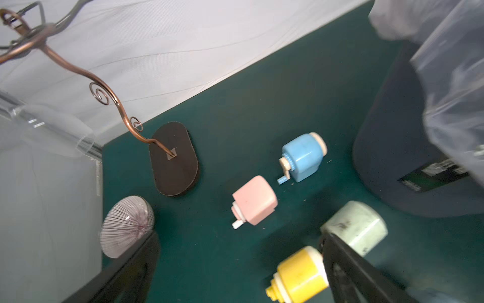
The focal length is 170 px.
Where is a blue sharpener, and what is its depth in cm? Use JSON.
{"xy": [304, 157], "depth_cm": 30.2}
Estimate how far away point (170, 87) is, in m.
0.515
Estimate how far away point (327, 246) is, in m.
0.090
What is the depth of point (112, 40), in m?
0.374
